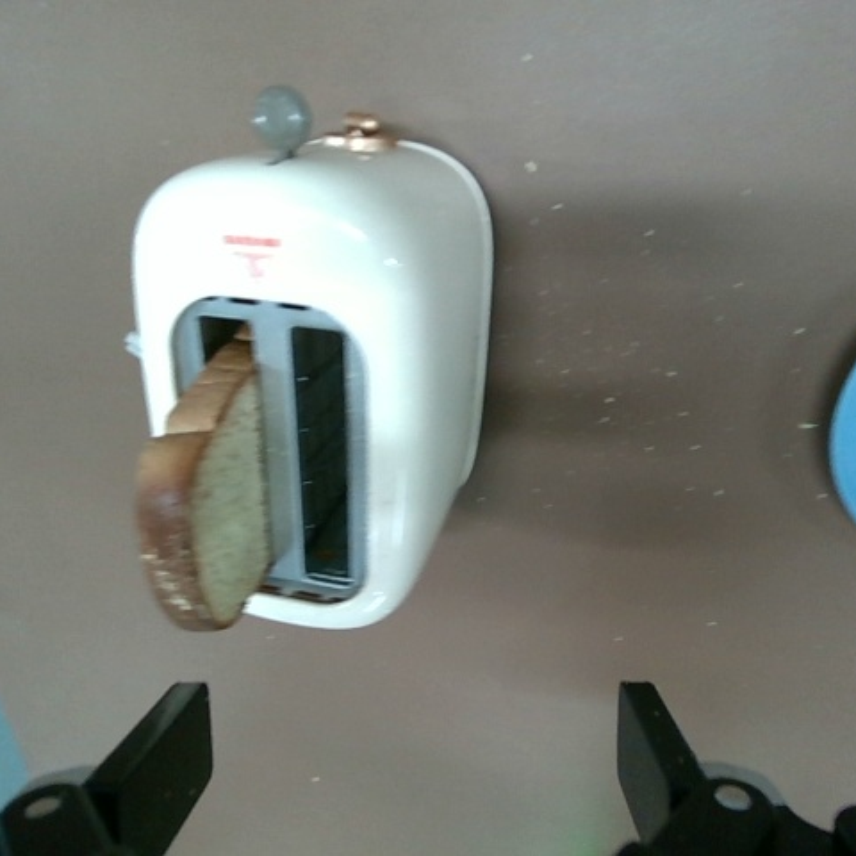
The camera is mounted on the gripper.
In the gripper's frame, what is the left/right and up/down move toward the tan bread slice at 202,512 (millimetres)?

The gripper should go 87 millimetres left and 25 millimetres up.

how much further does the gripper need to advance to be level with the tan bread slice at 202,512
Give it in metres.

The tan bread slice at 202,512: 0.10 metres.

